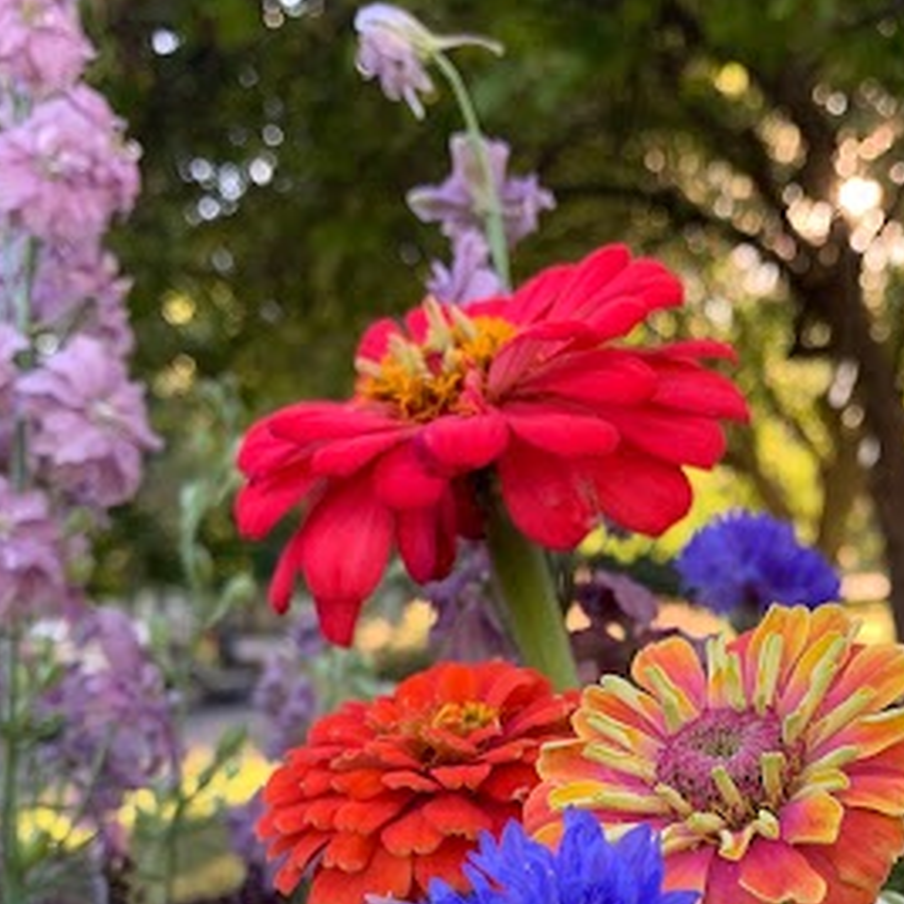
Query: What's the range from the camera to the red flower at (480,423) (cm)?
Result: That's 42.3 cm.
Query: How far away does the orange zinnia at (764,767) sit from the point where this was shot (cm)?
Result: The orange zinnia at (764,767) sits about 37.2 cm away.
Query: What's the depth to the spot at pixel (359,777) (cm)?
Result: That's 40.3 cm.
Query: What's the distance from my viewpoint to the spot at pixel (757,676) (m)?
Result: It's about 0.395 m away.
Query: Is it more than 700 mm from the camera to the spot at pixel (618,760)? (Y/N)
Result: N
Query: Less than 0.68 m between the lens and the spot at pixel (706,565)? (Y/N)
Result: Y
